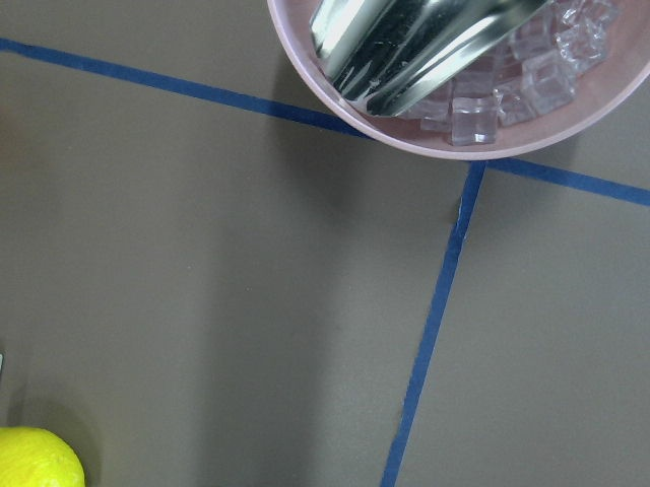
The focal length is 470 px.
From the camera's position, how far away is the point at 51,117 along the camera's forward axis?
346mm

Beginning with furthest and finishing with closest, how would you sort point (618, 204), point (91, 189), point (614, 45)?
point (91, 189)
point (618, 204)
point (614, 45)

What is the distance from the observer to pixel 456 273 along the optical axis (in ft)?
1.06

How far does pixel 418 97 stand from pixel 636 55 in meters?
0.11

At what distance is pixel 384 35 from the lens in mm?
248

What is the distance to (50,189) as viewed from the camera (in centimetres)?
35.1

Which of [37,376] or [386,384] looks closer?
[386,384]

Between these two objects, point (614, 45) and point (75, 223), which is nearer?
point (614, 45)

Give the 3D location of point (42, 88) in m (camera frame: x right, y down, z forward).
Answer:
(-0.210, -0.113, 0.345)

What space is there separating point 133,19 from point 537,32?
26.9 cm

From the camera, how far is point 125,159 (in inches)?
13.50

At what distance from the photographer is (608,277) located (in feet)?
1.03

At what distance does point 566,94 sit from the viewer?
0.26m

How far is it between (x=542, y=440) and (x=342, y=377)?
14.5 centimetres

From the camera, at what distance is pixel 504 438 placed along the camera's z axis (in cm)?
32.9

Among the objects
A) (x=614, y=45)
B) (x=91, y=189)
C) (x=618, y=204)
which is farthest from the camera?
(x=91, y=189)

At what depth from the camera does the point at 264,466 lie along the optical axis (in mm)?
349

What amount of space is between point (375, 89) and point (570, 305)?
0.644 ft

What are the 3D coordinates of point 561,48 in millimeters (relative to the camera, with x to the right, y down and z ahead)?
(130, -108, 260)

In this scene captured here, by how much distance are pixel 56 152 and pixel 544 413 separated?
398 millimetres

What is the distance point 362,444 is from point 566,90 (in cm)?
26.6

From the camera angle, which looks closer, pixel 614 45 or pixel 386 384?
pixel 614 45

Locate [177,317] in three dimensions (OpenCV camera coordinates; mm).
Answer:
(-110, 56, 348)
